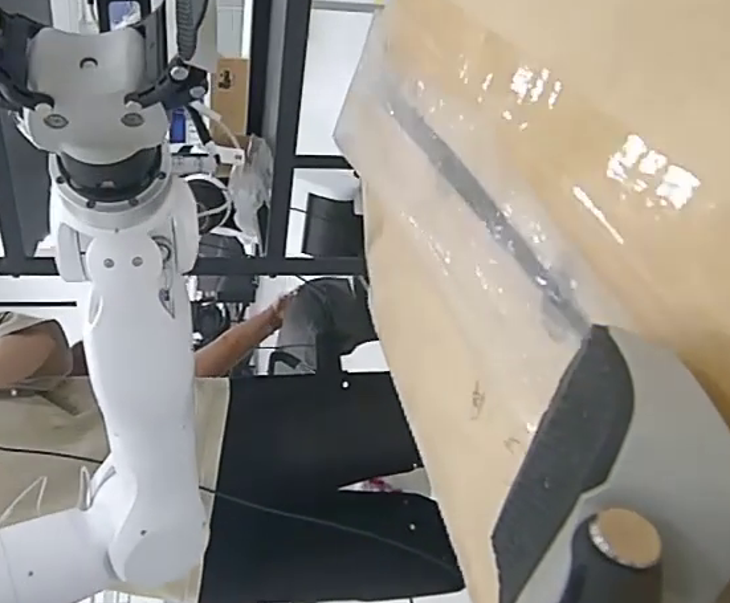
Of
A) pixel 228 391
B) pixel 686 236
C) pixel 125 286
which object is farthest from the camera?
pixel 228 391

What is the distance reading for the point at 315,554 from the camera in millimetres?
863

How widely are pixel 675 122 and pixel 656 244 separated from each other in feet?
0.07

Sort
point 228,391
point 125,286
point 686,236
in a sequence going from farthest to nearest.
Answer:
point 228,391
point 125,286
point 686,236

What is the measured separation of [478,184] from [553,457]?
0.11 m

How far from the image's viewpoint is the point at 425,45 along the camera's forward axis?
8.59 inches

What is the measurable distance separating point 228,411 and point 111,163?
59.5 cm

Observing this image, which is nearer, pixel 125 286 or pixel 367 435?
pixel 125 286

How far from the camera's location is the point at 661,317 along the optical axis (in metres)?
0.12

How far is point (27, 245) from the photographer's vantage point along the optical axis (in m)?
0.70

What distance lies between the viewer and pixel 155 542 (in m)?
0.53

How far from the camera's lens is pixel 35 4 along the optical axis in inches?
27.76

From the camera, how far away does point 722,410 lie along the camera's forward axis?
107 millimetres

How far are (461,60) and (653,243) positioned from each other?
0.321 ft

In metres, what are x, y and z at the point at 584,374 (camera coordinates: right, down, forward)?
(0.031, 0.011, 0.095)

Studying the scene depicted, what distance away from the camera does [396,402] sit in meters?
0.95

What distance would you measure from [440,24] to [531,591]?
0.588 ft

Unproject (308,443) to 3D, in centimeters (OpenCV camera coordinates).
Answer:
(-8.3, 20.2, 88.5)

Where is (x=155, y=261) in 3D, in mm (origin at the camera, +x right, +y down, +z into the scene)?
(-144, -24, 422)

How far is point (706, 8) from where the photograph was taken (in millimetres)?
109

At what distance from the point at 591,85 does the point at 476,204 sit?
0.06 m

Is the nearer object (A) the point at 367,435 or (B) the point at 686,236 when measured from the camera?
(B) the point at 686,236
